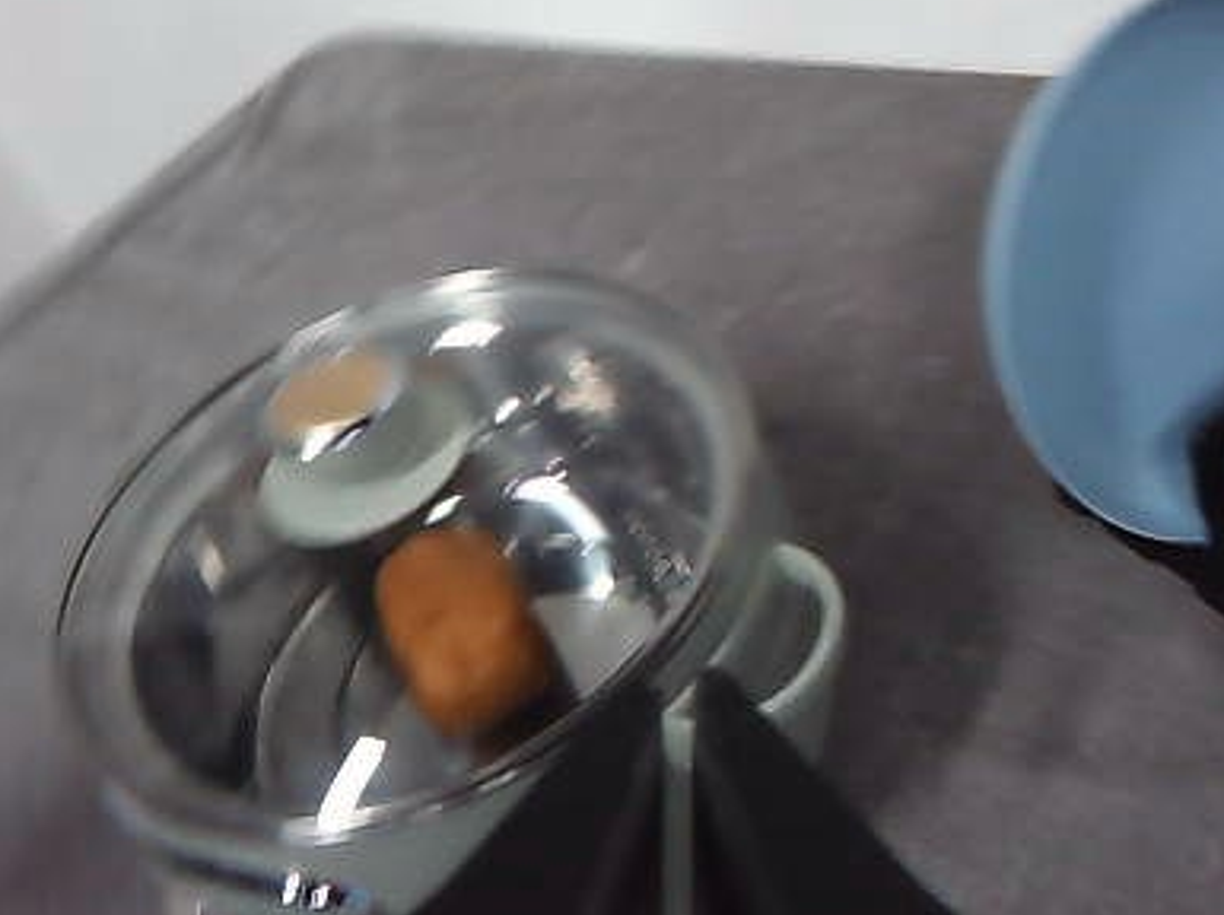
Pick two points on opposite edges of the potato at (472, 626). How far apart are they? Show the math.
Real span: about 4.9 cm
Opposite edges: (393, 660), (525, 604)
Apparent span = sqrt((525 - 393)^2 + (660 - 604)^2) = 143 px
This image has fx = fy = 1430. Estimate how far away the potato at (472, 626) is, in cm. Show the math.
Depth = focal length * real span / apparent span = 1430 * 4.9 / 143 = 49.0 cm
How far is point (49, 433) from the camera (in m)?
0.813
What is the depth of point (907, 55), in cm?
84.5
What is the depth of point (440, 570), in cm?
50.8
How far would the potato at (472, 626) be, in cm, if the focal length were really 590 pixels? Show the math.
Depth = focal length * real span / apparent span = 590 * 4.9 / 143 = 20.2 cm
